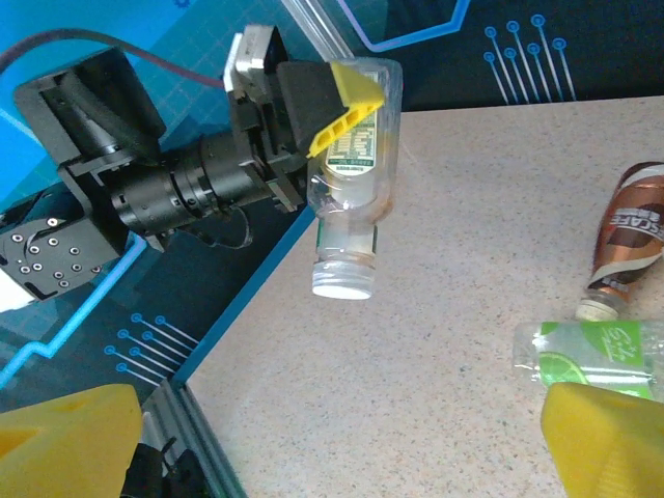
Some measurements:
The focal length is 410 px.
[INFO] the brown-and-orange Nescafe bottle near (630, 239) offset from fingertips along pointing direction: 264 mm.
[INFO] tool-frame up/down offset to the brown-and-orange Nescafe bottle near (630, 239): Down by 77 mm.
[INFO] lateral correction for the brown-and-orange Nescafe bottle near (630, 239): Right by 265 mm.
